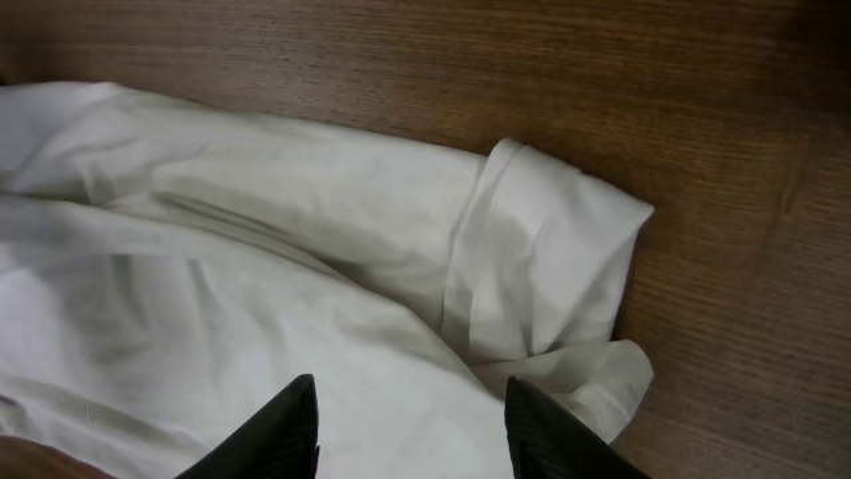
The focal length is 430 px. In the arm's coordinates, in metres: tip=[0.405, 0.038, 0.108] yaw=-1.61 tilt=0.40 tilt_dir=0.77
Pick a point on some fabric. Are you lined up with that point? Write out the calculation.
Fabric: pixel (243, 250)
Going straight down, the gripper lands at: (492, 276)
Gap right in the image ≈ -0.145 m
Gap up in the image ≈ 0.002 m
Image right, in the arm's axes = (cos(yaw), sin(yaw)) = (cos(-1.61), sin(-1.61)) = (-0.039, -0.999)
Image up, in the arm's axes = (-sin(yaw), cos(yaw)) = (0.999, -0.039)
Move = gap right × image right + gap up × image up = -0.145 × (-0.039, -0.999) + 0.002 × (0.999, -0.039) = (0.008, 0.145) m
Target = tip + move = (0.405, 0.038) + (0.008, 0.145) = (0.413, 0.183) m
Length of the move = √(0.008² + 0.145²) = 0.145 m
Lined up (within 0.02 m)? 0.145 ≥ 0.02, so no
